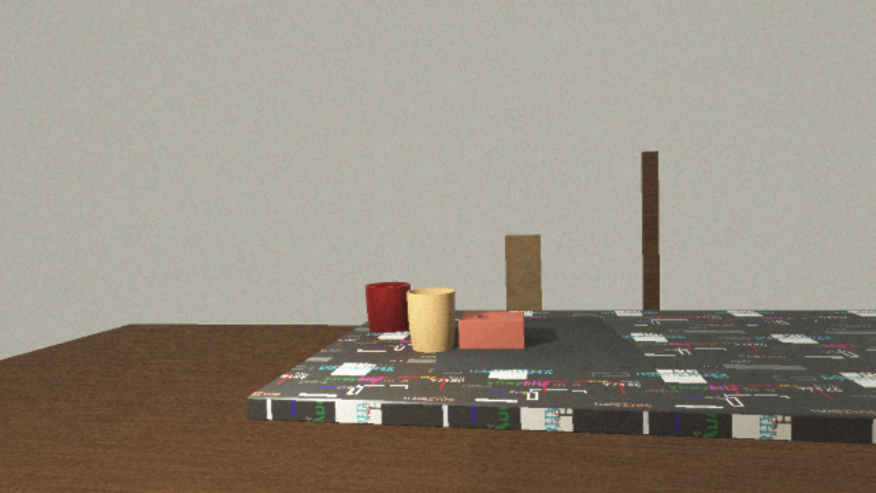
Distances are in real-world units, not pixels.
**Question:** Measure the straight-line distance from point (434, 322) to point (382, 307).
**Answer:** 19.0 cm

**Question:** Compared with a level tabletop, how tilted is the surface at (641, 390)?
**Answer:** 0°

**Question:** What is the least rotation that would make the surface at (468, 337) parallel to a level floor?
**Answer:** 90°

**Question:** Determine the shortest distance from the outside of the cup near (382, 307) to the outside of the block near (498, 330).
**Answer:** 12.9 cm

